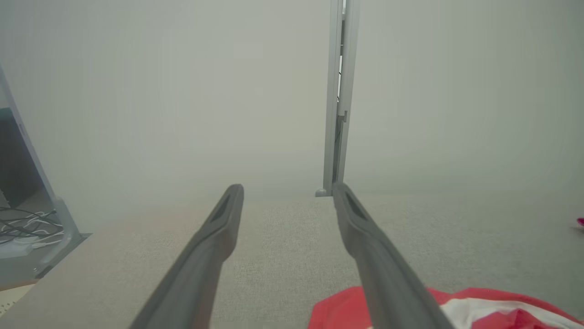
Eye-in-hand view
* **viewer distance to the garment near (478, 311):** 18.4 centimetres
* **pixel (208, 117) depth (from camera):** 64.5 centimetres
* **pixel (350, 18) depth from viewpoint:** 58.2 centimetres
